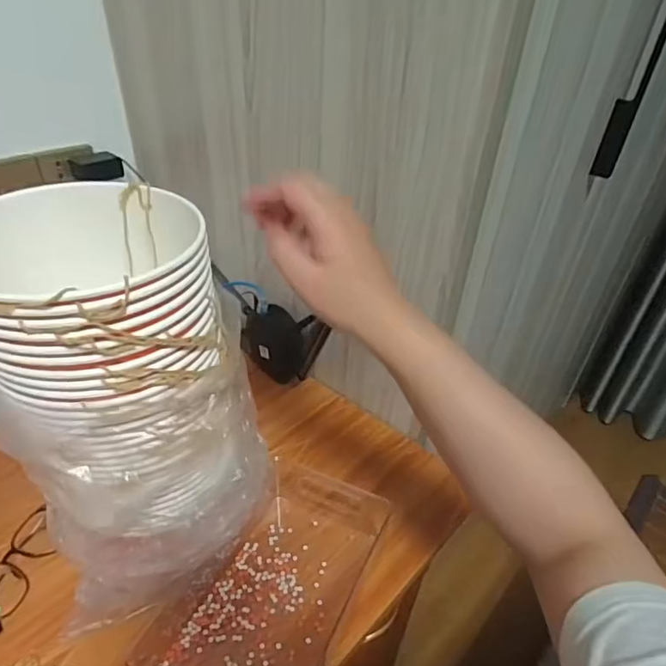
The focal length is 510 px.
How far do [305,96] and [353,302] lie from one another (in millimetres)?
330

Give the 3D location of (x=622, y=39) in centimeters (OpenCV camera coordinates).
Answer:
(35.0, -34.3, 66.7)

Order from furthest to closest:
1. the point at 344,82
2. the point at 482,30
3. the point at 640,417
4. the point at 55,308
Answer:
the point at 640,417 → the point at 344,82 → the point at 482,30 → the point at 55,308

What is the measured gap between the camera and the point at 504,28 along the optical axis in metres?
0.450

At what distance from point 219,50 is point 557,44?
1.247ft

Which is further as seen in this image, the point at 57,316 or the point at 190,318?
the point at 190,318

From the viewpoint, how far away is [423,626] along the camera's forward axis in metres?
1.243

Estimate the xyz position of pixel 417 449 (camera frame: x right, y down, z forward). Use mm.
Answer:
(111, 159, 649)

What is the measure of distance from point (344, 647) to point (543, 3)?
609 mm

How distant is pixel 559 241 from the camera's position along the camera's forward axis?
2.721 ft

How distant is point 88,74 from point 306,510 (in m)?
0.678

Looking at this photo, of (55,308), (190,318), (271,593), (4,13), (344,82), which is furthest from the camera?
(4,13)

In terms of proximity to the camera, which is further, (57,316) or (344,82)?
(344,82)

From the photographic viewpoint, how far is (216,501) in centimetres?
43.8

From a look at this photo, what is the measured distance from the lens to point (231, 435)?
0.430 meters

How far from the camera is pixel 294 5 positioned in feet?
1.874

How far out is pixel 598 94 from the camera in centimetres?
67.8

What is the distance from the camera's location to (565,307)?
106.5 cm

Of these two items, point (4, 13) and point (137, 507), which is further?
point (4, 13)

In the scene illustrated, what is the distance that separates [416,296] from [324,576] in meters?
0.332

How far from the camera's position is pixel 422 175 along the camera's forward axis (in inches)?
21.21

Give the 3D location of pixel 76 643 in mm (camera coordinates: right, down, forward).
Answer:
(-248, 302, 455)

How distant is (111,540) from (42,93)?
632 mm
